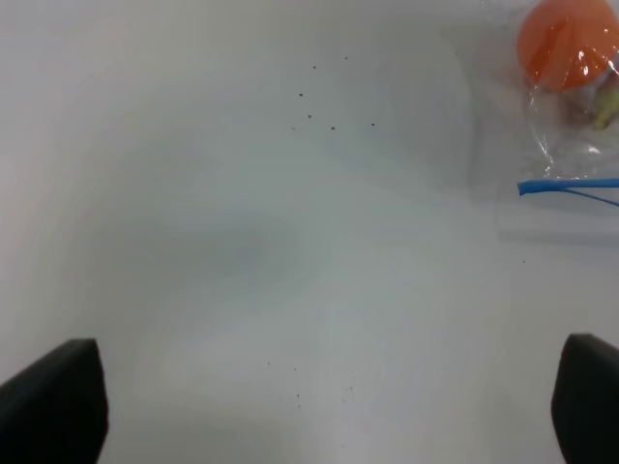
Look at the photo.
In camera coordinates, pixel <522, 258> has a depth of 41.1 centimetres.
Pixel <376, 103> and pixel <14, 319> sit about 32.5 centimetres from each other.
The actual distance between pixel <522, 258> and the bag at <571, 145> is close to 12.5 centimetres.
